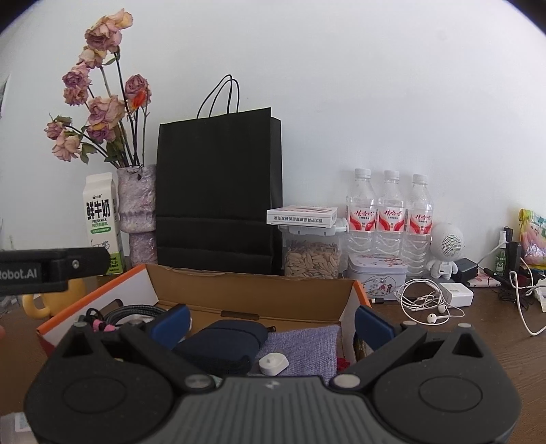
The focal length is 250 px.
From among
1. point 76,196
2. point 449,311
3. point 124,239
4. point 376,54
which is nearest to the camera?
point 449,311

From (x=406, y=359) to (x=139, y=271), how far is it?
1.270ft

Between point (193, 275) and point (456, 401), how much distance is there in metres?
0.365

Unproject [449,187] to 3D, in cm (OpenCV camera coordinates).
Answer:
(39.7, -13.3, 46.2)

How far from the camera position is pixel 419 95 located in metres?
0.423

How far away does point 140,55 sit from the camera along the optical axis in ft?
1.681

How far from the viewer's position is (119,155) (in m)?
0.473

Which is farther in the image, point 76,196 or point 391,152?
point 76,196

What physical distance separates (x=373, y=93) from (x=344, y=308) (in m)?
0.449

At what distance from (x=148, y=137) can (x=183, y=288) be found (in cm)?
44.8

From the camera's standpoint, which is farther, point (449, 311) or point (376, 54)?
point (376, 54)

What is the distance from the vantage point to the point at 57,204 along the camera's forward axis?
2.338 ft

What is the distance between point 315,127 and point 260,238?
0.876 ft

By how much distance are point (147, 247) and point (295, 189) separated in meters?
0.359

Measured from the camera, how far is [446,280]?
1.486 feet

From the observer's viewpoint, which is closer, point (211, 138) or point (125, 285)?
point (125, 285)

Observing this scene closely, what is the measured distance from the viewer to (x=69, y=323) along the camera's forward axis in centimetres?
21.1

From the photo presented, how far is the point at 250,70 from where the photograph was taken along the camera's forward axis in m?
0.483

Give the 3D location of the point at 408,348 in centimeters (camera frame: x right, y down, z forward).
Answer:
(4.3, 3.2, 6.8)

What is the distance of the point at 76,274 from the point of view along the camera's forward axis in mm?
117

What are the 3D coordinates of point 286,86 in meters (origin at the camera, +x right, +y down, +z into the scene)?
(0.028, -0.355, 0.481)

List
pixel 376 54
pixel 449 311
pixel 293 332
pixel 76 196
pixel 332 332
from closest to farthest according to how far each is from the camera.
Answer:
pixel 332 332 → pixel 293 332 → pixel 449 311 → pixel 376 54 → pixel 76 196

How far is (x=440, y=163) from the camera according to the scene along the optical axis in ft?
1.487
